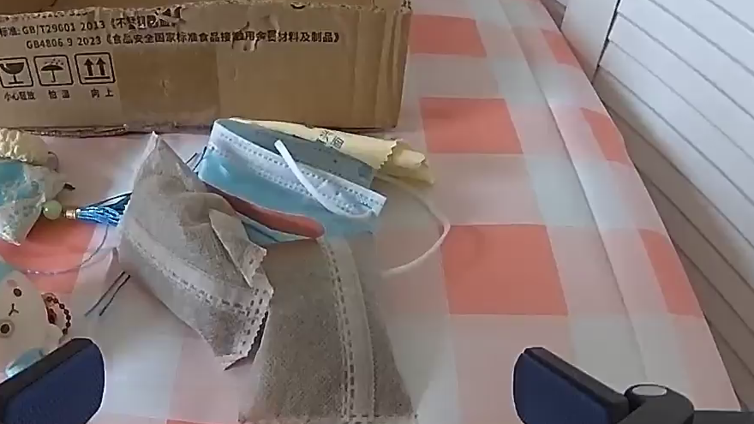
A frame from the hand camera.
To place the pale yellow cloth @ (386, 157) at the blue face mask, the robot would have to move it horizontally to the left in the image.
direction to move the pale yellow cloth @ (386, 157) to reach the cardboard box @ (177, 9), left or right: left
